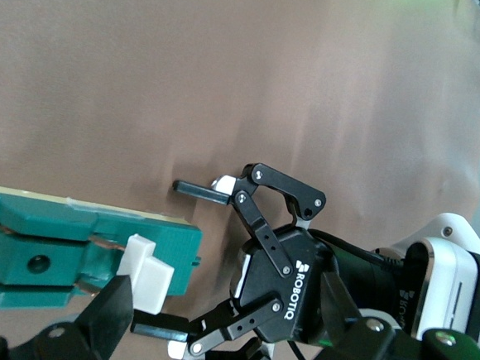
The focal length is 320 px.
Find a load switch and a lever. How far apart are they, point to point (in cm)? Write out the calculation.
Load switch: pixel (64, 249), depth ≈ 14.4 cm
Lever: pixel (148, 274), depth ≈ 14.9 cm
Gap across the image ≈ 3.9 cm
Depth gap = 14.9 - 14.4 = 0.5 cm
Distance = √(gap across the image² + depth gap²) = √(3.9² + 0.5²) = 3.9 cm
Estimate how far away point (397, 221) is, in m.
0.407
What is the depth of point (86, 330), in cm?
11.1
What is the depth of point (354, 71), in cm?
32.2
